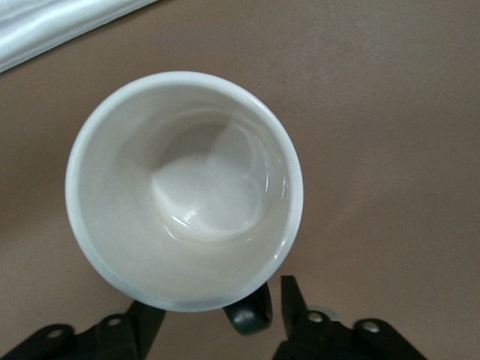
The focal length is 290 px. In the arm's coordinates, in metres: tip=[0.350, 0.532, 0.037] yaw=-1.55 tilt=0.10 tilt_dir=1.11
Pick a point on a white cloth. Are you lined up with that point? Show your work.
White cloth: at (35, 26)
Where the gripper would land: (230, 263)
Gap right in the image ≈ -0.122 m
Gap up in the image ≈ 0.159 m
Image right, in the arm's axes = (cos(yaw), sin(yaw)) = (cos(-1.55), sin(-1.55)) = (0.021, -1.000)
Image up, in the arm's axes = (-sin(yaw), cos(yaw)) = (1.000, 0.021)
Move = gap right * image right + gap up * image up = -0.122 * (0.021, -1.000) + 0.159 * (1.000, 0.021) = (0.156, 0.125) m
Goal = tip + move = (0.350, 0.532) + (0.156, 0.125) = (0.506, 0.657) m
Length of the move = sqrt(0.156^2 + 0.125^2) = 0.200 m
Lined up (within 0.02 m)? 0.200 >= 0.02, so no
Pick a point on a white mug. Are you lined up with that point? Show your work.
White mug: at (184, 185)
Where the gripper would land: (230, 263)
Gap right in the image ≈ -0.028 m
Gap up in the image ≈ 0.056 m
Image right, in the arm's axes = (cos(yaw), sin(yaw)) = (cos(-1.55), sin(-1.55)) = (0.021, -1.000)
Image up, in the arm's axes = (-sin(yaw), cos(yaw)) = (1.000, 0.021)
Move = gap right * image right + gap up * image up = -0.028 * (0.021, -1.000) + 0.056 * (1.000, 0.021) = (0.055, 0.029) m
Goal = tip + move = (0.350, 0.532) + (0.055, 0.029) = (0.405, 0.561) m
Length of the move = sqrt(0.055^2 + 0.029^2) = 0.062 m
Lined up (within 0.02 m)? 0.062 >= 0.02, so no
